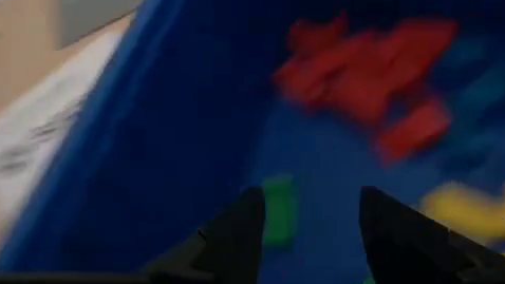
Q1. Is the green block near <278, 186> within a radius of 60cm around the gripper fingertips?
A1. yes

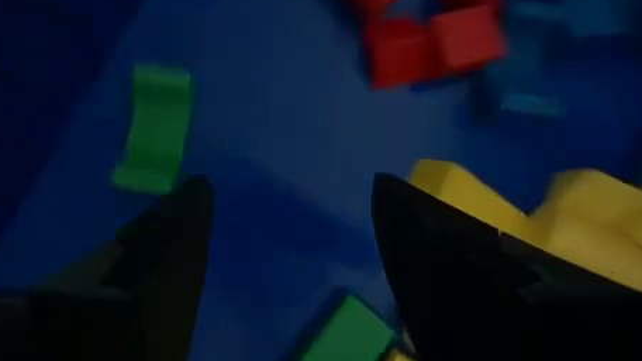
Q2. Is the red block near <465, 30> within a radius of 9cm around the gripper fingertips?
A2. no

